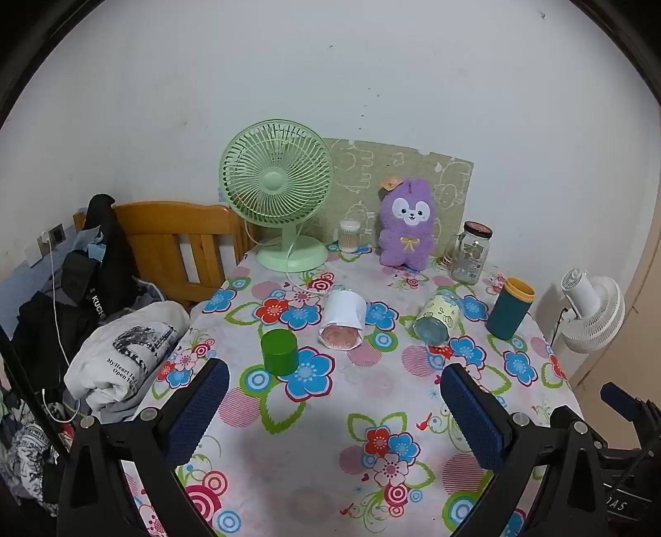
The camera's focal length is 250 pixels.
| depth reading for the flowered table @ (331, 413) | 12 inches |
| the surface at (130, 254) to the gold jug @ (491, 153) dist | not found |
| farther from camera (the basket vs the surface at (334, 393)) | no basket visible |
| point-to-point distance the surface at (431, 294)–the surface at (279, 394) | 15 inches |
